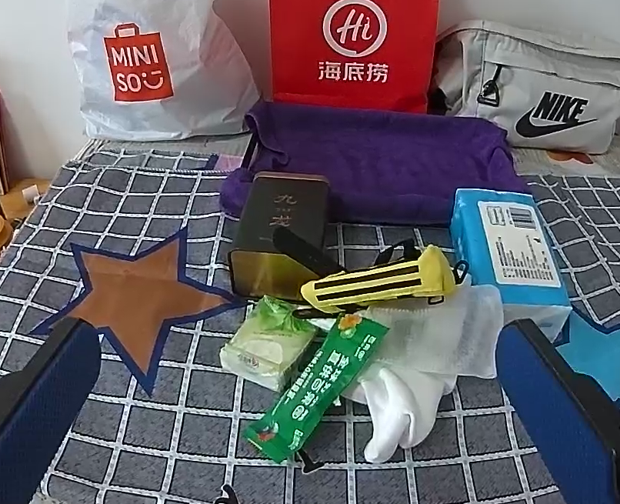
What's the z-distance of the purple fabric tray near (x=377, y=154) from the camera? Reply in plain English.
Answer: From the viewpoint of this photo, the purple fabric tray near (x=377, y=154) is 0.613 m away.
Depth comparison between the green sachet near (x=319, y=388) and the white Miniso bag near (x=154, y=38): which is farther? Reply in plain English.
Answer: Checking the green sachet near (x=319, y=388) against the white Miniso bag near (x=154, y=38), the farther from the camera turns out to be the white Miniso bag.
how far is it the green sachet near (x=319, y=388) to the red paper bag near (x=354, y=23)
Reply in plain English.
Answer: The straight-line distance between the green sachet near (x=319, y=388) and the red paper bag near (x=354, y=23) is 0.464 m.
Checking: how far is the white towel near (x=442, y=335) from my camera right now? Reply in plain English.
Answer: The camera is separated from the white towel near (x=442, y=335) by 0.342 m.
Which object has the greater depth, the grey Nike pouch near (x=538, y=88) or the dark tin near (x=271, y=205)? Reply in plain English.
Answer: Measured from the camera, the farther of the grey Nike pouch near (x=538, y=88) and the dark tin near (x=271, y=205) is the grey Nike pouch.
